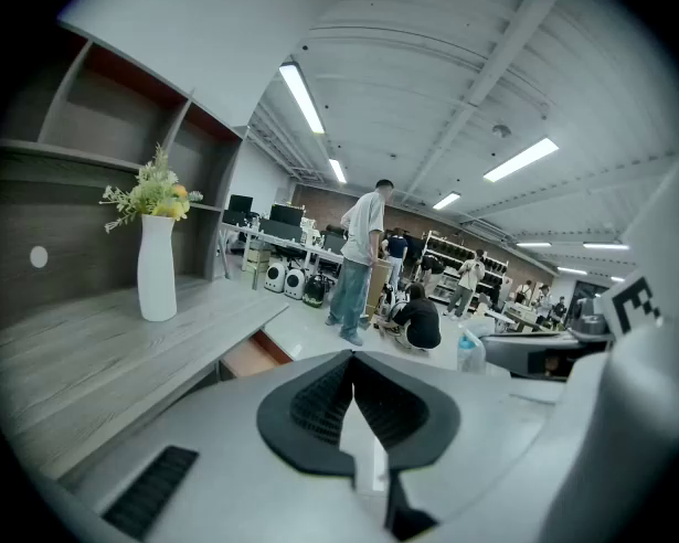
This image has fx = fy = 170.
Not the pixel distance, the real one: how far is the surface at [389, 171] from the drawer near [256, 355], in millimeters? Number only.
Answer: 4386
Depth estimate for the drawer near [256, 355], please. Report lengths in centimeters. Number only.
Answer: 48.7
